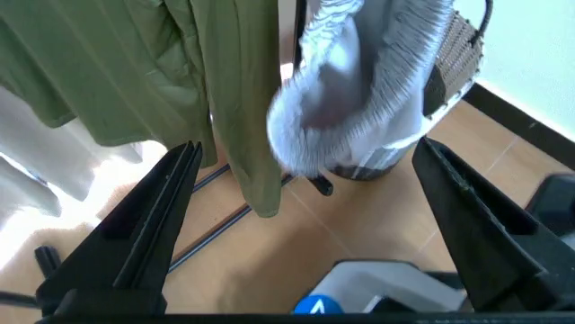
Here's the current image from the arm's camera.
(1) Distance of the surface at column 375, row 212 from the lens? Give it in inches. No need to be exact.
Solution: roughly 36 inches
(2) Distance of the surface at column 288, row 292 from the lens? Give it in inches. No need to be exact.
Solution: roughly 30 inches
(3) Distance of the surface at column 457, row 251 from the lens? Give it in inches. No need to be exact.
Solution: roughly 5 inches
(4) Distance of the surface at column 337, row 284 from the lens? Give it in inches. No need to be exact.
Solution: roughly 22 inches
